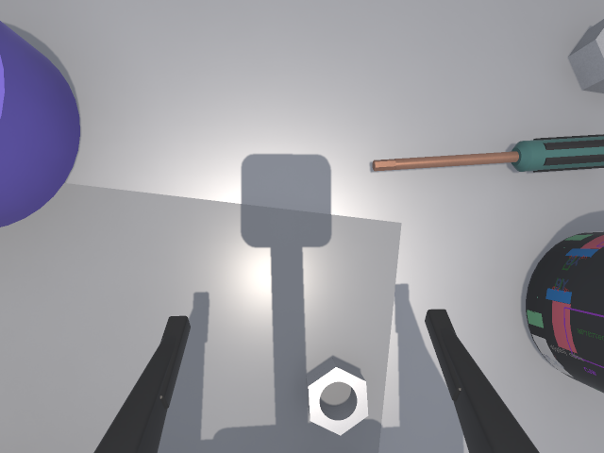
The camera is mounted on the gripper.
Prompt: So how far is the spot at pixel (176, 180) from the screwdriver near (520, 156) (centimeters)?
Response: Around 16.3 cm

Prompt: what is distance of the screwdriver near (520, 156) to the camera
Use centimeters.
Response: Around 17.5 cm

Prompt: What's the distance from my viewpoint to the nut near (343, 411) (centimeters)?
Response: Around 16.9 cm

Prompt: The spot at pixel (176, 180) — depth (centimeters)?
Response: Around 17.6 cm

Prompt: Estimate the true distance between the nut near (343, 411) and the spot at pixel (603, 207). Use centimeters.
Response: Around 16.6 cm

